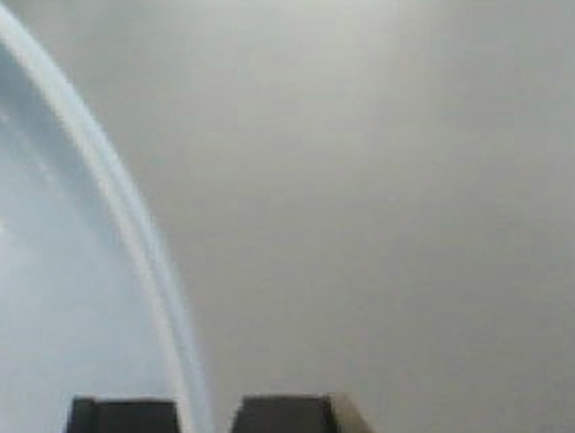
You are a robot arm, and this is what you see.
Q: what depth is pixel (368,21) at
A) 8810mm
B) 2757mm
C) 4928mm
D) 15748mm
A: B)
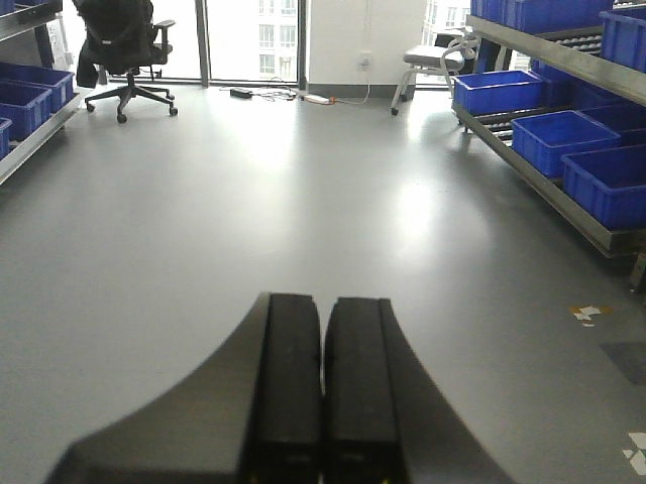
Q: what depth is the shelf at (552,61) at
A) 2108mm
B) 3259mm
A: A)
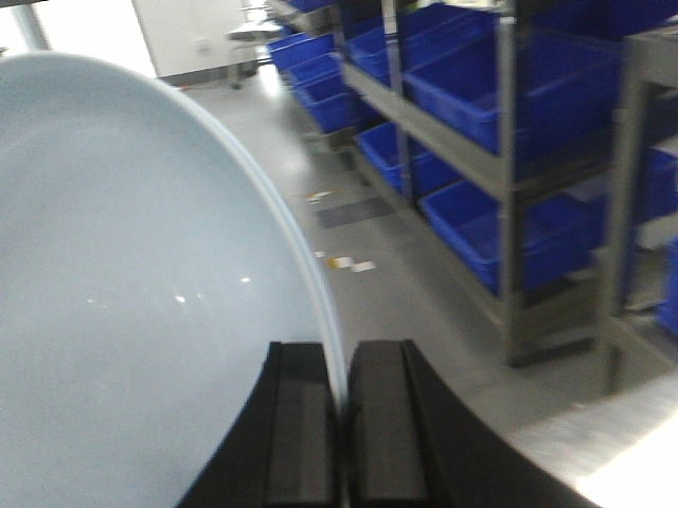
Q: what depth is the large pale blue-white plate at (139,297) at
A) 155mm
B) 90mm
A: A)
